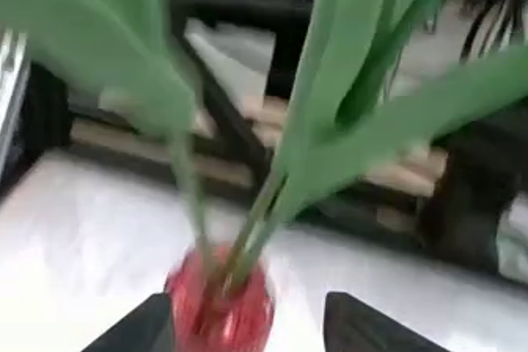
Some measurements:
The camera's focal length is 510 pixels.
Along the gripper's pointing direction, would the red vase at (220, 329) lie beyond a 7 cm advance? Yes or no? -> yes
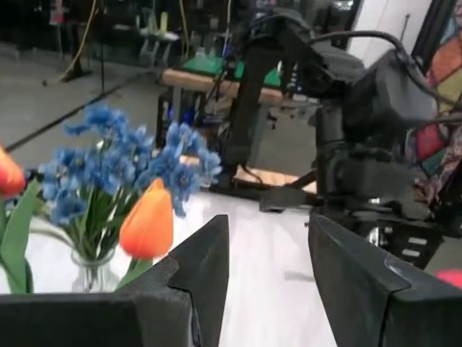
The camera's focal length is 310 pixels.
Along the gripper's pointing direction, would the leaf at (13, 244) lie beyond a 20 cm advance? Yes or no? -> no
